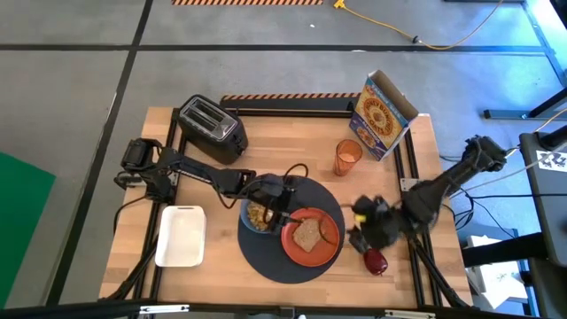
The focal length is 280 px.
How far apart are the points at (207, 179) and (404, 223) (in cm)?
49.2
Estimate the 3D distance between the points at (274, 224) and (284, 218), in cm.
3.9
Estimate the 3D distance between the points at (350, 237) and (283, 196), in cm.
21.0
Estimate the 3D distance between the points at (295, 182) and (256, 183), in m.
0.158
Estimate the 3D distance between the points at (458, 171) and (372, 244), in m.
0.260
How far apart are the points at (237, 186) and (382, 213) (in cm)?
39.0
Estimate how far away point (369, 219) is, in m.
0.754
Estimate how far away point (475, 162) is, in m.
0.647
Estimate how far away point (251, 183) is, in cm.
75.4
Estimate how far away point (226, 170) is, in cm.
75.7
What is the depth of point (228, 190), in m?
0.743
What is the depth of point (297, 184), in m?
0.842
